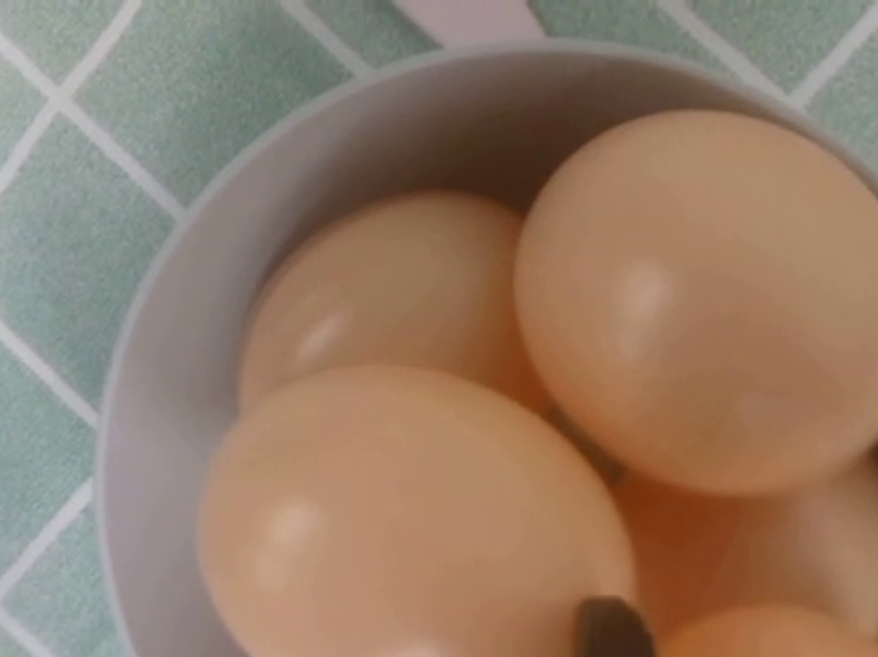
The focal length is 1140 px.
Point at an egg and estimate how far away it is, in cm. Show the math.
Pixel: (720, 300)
Edges: (573, 155), (866, 448)
Span in the image = √((866 − 573)² + (448 − 155)²) = 414 px
Physical span ≈ 4.8 cm
Depth = focal length × physical span ÷ span in the image = 1140 × 4.8 ÷ 414 = 13.2 cm
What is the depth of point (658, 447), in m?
0.131
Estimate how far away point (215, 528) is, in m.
0.130
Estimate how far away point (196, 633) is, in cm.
17.6
